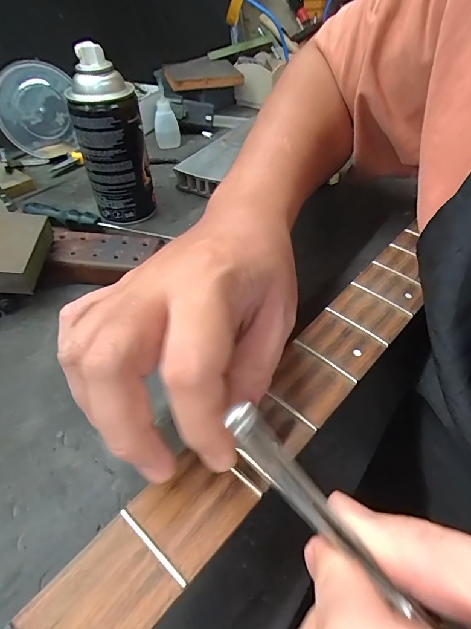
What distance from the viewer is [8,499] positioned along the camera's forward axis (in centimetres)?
21.3

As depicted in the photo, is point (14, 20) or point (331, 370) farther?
point (14, 20)

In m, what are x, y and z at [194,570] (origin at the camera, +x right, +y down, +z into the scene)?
(-0.016, 0.100, 0.147)

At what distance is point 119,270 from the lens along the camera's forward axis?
0.332 metres

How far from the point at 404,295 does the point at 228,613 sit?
0.216 metres

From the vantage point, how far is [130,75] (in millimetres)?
667

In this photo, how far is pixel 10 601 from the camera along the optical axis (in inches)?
7.09

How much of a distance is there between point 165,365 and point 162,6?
2.351 feet

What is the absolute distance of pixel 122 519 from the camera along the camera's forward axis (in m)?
0.157

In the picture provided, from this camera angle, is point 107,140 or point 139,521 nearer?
point 139,521

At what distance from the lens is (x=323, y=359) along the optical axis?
0.724 feet

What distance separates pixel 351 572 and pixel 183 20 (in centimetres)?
89.1

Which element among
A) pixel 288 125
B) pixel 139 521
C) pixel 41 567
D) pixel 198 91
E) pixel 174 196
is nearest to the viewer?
pixel 139 521

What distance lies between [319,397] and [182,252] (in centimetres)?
10.6

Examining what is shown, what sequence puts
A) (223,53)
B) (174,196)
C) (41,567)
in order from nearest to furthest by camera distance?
(41,567) < (174,196) < (223,53)

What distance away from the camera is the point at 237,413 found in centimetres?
12.5

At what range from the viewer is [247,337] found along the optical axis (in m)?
0.180

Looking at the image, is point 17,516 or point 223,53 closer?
point 17,516

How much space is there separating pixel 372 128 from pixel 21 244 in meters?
0.306

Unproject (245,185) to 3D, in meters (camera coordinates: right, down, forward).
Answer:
(0.007, -0.084, 0.245)

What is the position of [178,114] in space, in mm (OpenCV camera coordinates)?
(-85, -297, 558)

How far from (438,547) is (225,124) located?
61.9 cm

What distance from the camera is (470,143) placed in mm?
217
